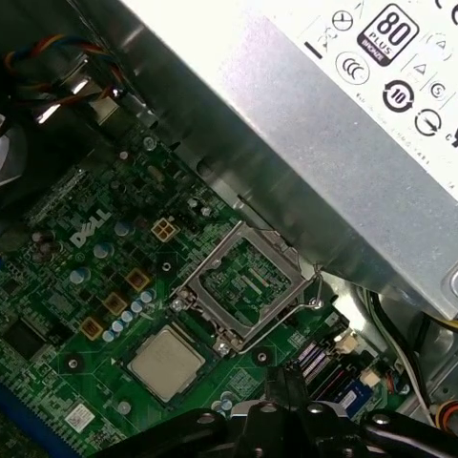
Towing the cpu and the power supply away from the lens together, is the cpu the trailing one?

no

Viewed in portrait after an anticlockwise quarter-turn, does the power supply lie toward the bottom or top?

top

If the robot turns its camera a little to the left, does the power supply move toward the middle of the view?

no

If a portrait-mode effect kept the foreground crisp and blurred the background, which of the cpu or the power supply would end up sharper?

the power supply

